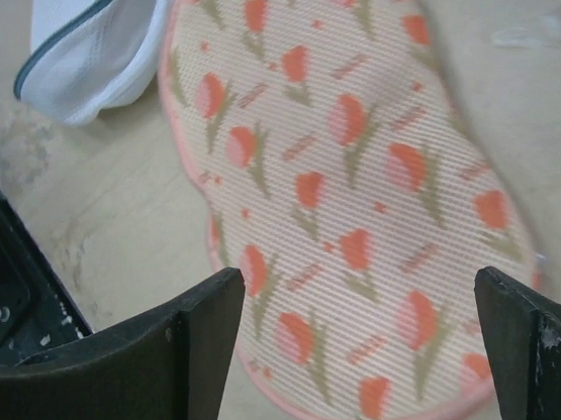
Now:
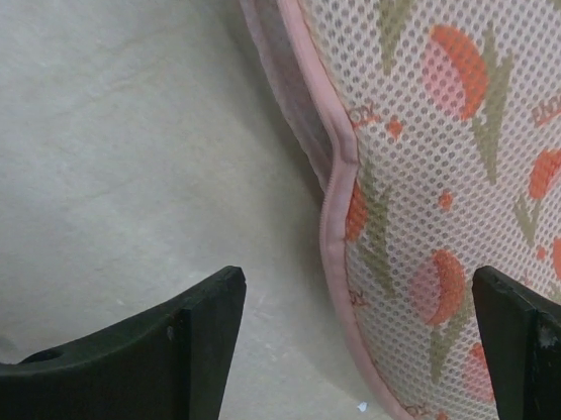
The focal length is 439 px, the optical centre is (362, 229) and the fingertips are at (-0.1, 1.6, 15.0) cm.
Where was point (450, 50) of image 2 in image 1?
[238, 137]
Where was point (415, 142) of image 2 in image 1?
[226, 185]
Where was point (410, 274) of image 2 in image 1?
[239, 262]
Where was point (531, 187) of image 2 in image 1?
[301, 200]
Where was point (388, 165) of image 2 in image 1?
[217, 200]
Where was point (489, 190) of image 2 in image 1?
[268, 204]
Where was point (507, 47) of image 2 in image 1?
[266, 127]
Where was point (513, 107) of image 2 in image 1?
[269, 154]
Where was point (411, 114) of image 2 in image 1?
[222, 171]
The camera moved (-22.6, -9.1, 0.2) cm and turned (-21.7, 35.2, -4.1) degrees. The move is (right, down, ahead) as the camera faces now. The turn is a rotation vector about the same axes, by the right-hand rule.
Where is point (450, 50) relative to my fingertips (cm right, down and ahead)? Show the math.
Same point in image 1: (238, 137)
Lens distortion: small
Without the rotation = (238, 137) rotated by (21.7, -35.2, 4.1) degrees = (-265, -234)
Shift in x = -265 - 450 = -715 px
Pixels from centre = -265 - 362 = -627 px
Depth = (focal length × move right - pixels from centre × move ahead) / shift = (439 × (-22.6) - (-627) × 0.2) / (-715) = (-9921.4 - (-125.4)) / (-715) = -9796 / (-715) = 13.7 cm
Right of the camera = (x - centre x) × depth / focal length = (450 - 362) × 13.7 / 439 = 2.7 cm
Down from the camera = (y - centre y) × depth / focal length = (50 - 229) × 13.7 / 439 = -5.6 cm
From the fingertips = (right, down, depth) - fingertips = (2.7, -5.6, 13.7) - (-0.1, 1.6, 15.0) = (2.8, -7.2, -1.3) cm
Between the fingers? no
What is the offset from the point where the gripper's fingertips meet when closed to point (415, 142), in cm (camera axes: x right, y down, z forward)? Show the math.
Same point in image 1: (226, 185)
Lens distortion: small
Without the rotation = (226, 185) rotated by (21.7, -35.2, 4.1) degrees = (-276, -134)
Shift in x = -276 - 415 = -691 px
Pixels from centre = -276 - 362 = -638 px
Depth = (focal length × move right - pixels from centre × move ahead) / shift = (439 × (-22.6) - (-638) × 0.2) / (-691) = (-9921.4 - (-127.6)) / (-691) = -9793.8 / (-691) = 14.2 cm
Right of the camera = (x - centre x) × depth / focal length = (415 - 362) × 14.2 / 439 = 1.7 cm
Down from the camera = (y - centre y) × depth / focal length = (142 - 229) × 14.2 / 439 = -2.8 cm
From the fingertips = (right, down, depth) - fingertips = (1.7, -2.8, 14.2) - (-0.1, 1.6, 15.0) = (1.8, -4.4, -0.8) cm
Between the fingers? no
